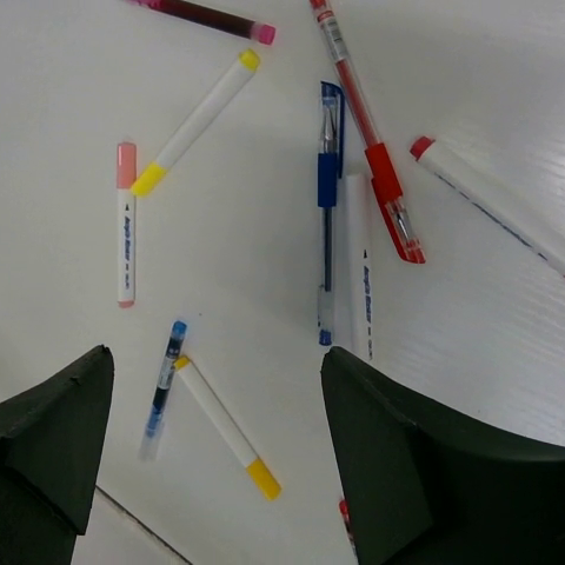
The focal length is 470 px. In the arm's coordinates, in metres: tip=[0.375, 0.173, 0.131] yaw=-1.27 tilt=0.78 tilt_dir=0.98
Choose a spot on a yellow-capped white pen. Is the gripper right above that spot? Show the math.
Yellow-capped white pen: at (224, 426)
Going straight down, the gripper lands at: (347, 268)
Offset right in the image ≈ -0.084 m
Offset up in the image ≈ -0.131 m
Image right, in the arm's axes = (cos(yaw), sin(yaw)) = (cos(-1.27), sin(-1.27)) = (0.296, -0.955)
Image up, in the arm's axes = (-sin(yaw), cos(yaw)) = (0.955, 0.296)
Move = offset right × image right + offset up × image up = -0.084 × (0.296, -0.955) + (-0.131) × (0.955, 0.296) = (-0.150, 0.041) m
Target = tip + move = (0.375, 0.173) + (-0.150, 0.041) = (0.225, 0.214) m
Length of the move = √((-0.150)² + 0.041²) = 0.156 m
Lined up (within 0.02 m)? 0.156 ≥ 0.02, so no
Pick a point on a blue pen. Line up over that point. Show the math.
Blue pen: at (164, 386)
Going straight down, the gripper lands at: (347, 268)
Offset right in the image ≈ -0.136 m
Offset up in the image ≈ -0.110 m
Image right, in the arm's axes = (cos(yaw), sin(yaw)) = (cos(-1.27), sin(-1.27)) = (0.296, -0.955)
Image up, in the arm's axes = (-sin(yaw), cos(yaw)) = (0.955, 0.296)
Move = offset right × image right + offset up × image up = -0.136 × (0.296, -0.955) + (-0.110) × (0.955, 0.296) = (-0.145, 0.097) m
Target = tip + move = (0.375, 0.173) + (-0.145, 0.097) = (0.230, 0.270) m
Length of the move = √((-0.145)² + 0.097²) = 0.174 m
Lined up to begin with (within 0.02 m)? 0.174 ≥ 0.02, so no
